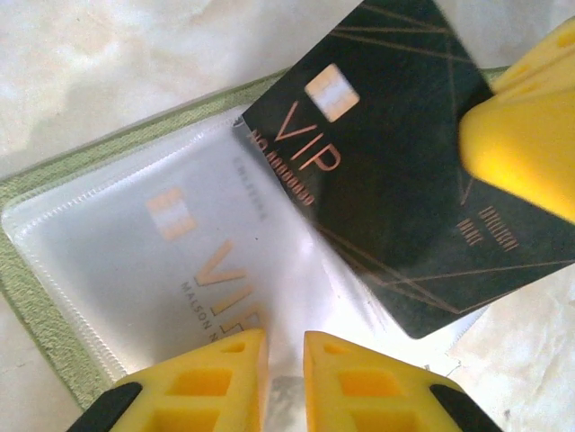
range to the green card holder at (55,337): 8.1 cm.
